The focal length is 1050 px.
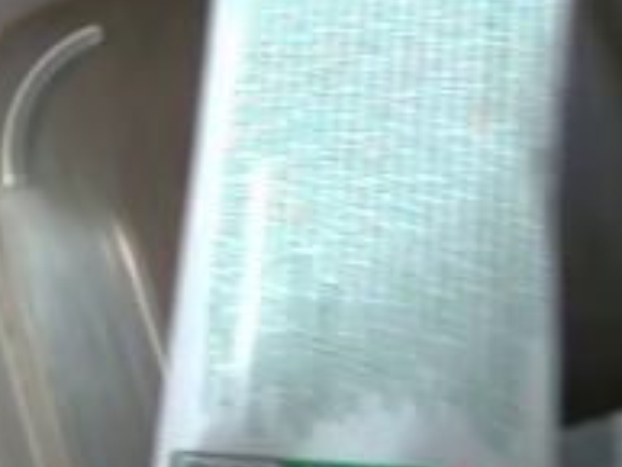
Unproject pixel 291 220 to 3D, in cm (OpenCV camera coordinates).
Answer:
(-0.3, -0.2, 13.7)

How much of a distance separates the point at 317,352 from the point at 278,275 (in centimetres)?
1.1

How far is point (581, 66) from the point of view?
179mm

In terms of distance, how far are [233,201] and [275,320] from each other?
1.7 centimetres

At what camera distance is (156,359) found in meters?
0.180

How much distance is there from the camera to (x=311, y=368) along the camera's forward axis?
132 millimetres

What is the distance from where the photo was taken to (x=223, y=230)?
0.138 m

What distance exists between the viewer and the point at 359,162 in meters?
0.138

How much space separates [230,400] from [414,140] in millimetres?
41

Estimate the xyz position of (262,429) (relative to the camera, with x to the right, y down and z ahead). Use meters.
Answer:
(-0.006, 0.025, 0.132)

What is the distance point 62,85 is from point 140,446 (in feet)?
0.210

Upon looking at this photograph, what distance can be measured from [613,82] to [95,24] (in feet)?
0.294

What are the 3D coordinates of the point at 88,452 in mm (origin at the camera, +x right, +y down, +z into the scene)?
(-38, 38, 180)

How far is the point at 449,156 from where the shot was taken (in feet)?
0.446

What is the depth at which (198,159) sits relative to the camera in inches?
5.57

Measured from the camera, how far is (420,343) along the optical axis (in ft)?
0.429

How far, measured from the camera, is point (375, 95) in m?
0.139
